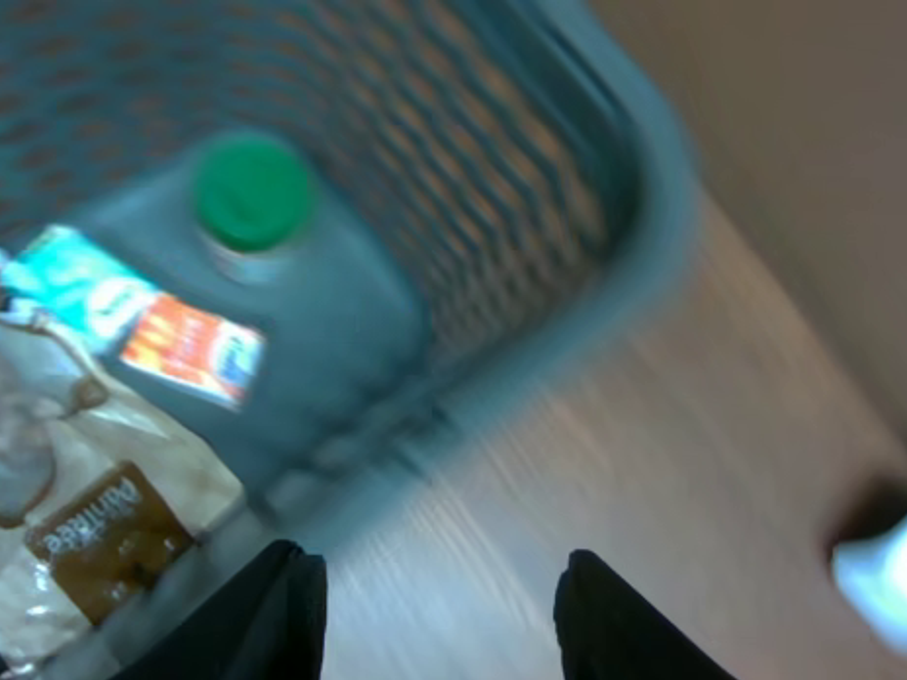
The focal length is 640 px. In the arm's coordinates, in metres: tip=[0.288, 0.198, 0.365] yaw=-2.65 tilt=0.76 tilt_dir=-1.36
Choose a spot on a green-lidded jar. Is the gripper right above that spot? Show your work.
Green-lidded jar: pixel (257, 196)
Spot straight below the gripper: (341, 551)
Offset right in the image ≈ -0.039 m
Offset up in the image ≈ 0.197 m
Image right, in the arm's axes = (cos(yaw), sin(yaw)) = (cos(-2.65), sin(-2.65)) = (-0.882, -0.472)
Image up, in the arm's axes = (-sin(yaw), cos(yaw)) = (0.472, -0.882)
Move = offset right × image right + offset up × image up = -0.039 × (-0.882, -0.472) + 0.197 × (0.472, -0.882) = (0.127, -0.155) m
Target = tip + move = (0.288, 0.198) + (0.127, -0.155) = (0.415, 0.043) m
Distance to move = √(0.127² + (-0.155)²) = 0.200 m
Lined up (within 0.02 m)? 0.200 ≥ 0.02, so no
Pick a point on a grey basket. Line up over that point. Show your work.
Grey basket: pixel (16, 116)
Spot straight below the gripper: (341, 551)
Offset right in the image ≈ -0.165 m
Offset up in the image ≈ 0.214 m
Image right, in the arm's axes = (cos(yaw), sin(yaw)) = (cos(-2.65), sin(-2.65)) = (-0.882, -0.472)
Image up, in the arm's axes = (-sin(yaw), cos(yaw)) = (0.472, -0.882)
Move = offset right × image right + offset up × image up = -0.165 × (-0.882, -0.472) + 0.214 × (0.472, -0.882) = (0.247, -0.111) m
Target = tip + move = (0.288, 0.198) + (0.247, -0.111) = (0.535, 0.087) m
Distance to move = √(0.247² + (-0.111)²) = 0.271 m
Lined up already (within 0.02 m)? 0.271 ≥ 0.02, so no
